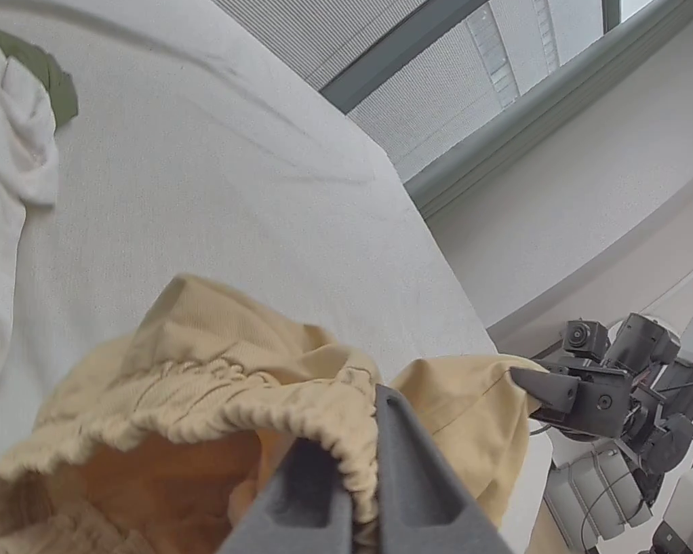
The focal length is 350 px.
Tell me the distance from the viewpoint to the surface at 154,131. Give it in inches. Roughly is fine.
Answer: 13 inches.
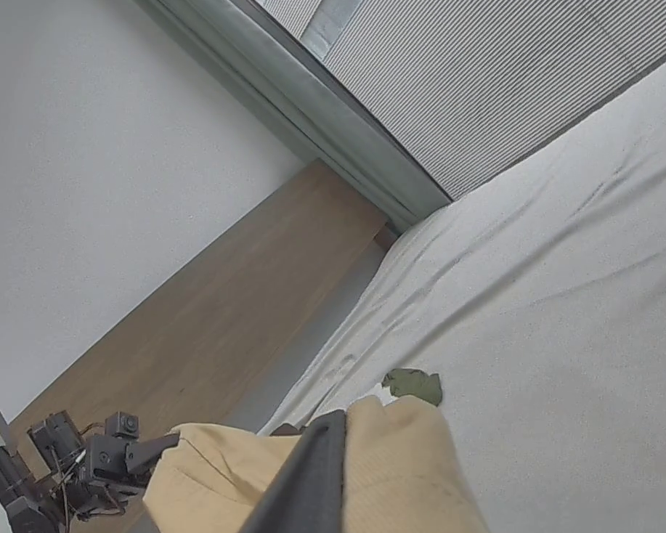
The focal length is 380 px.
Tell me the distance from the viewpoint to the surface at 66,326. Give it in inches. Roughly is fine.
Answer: 37 inches.
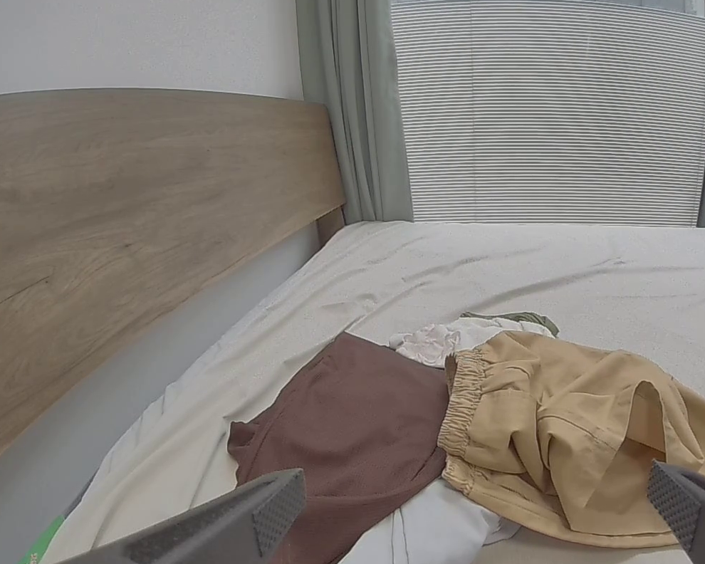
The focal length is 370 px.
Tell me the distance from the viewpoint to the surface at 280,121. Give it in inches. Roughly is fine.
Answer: 41 inches.
